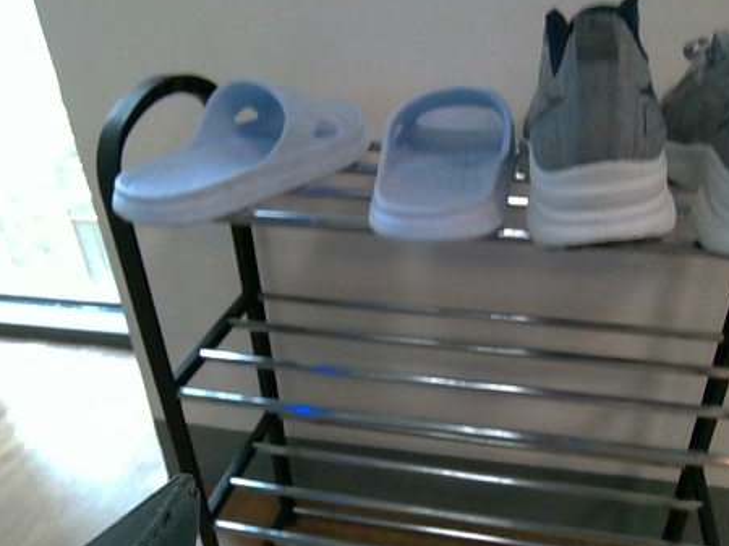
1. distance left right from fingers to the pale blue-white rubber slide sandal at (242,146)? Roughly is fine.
Left: 13 cm
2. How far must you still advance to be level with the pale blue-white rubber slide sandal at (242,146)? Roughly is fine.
38 cm
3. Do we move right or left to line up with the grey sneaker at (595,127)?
Right
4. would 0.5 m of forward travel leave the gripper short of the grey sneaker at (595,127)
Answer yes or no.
No
